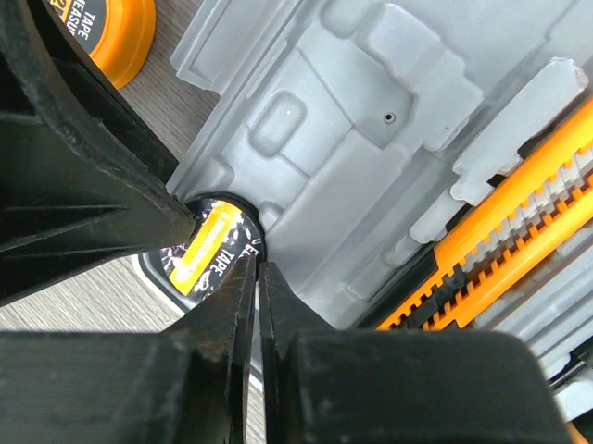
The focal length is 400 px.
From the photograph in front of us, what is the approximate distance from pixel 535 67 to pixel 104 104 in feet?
0.44

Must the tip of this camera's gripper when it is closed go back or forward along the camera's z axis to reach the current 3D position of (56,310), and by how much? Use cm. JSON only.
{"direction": "forward", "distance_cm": 6.1}

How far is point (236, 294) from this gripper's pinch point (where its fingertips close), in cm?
4.4

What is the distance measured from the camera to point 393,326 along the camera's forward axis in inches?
5.70

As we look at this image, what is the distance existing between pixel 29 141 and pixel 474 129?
12.9cm

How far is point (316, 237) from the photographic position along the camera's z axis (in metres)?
0.15

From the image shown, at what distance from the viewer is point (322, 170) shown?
0.469 ft

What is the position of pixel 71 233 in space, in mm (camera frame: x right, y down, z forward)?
(-67, 3, 115)

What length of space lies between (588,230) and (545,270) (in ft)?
0.05

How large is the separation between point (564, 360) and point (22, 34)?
16.4cm

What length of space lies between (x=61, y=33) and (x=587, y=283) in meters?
0.16

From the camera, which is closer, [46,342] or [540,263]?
[46,342]

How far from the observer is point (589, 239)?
4.88 inches

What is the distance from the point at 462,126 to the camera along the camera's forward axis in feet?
0.43

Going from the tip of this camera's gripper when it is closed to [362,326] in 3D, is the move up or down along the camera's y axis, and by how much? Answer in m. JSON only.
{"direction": "down", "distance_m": 0.021}

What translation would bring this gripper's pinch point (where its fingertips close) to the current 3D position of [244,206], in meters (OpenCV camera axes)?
(-0.005, -0.023, 0.004)

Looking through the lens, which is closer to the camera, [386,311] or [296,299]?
[296,299]

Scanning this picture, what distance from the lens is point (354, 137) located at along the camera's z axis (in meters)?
0.14

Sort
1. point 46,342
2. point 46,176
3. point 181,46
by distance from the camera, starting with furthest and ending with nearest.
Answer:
point 181,46
point 46,176
point 46,342

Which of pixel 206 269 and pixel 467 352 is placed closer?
pixel 467 352

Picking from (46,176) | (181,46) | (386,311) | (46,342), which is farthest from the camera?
(386,311)

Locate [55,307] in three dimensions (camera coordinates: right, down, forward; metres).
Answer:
(-0.133, 0.047, 0.209)

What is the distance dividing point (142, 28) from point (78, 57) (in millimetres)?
62

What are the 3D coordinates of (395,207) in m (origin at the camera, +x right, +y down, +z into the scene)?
(0.034, -0.005, 0.143)

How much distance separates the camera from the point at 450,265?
5.26 inches

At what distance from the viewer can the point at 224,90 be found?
0.14 m

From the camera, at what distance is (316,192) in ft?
0.48
